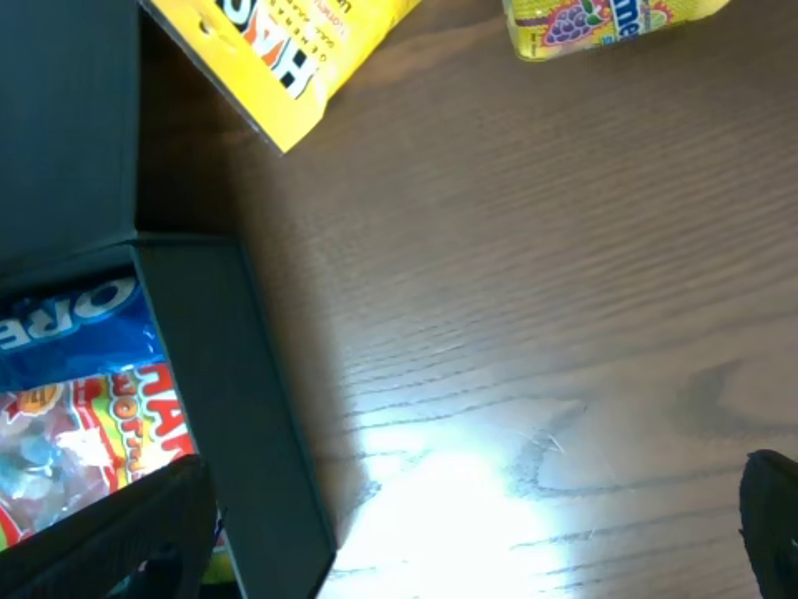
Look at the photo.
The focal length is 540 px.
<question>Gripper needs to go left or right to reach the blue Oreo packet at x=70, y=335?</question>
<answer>left</answer>
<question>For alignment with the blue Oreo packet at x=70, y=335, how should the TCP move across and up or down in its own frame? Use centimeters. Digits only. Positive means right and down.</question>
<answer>[-18.3, 4.5]</answer>
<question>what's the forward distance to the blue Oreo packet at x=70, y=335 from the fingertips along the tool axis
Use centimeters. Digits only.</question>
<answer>14.1</answer>
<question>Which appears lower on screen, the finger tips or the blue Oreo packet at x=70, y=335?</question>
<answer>the finger tips</answer>
